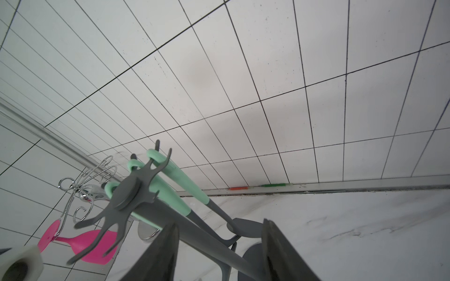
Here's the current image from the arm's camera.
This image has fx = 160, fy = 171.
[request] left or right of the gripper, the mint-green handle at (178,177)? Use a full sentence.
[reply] Horizontally, the mint-green handle at (178,177) is offset from the gripper to the left.
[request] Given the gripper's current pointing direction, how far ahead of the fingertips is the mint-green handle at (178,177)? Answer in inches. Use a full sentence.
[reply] Measured along the approach axis, the fingertips are short of the mint-green handle at (178,177) by 3.2 inches.
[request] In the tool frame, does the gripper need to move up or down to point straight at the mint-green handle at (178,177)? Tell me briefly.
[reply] The gripper should go down.
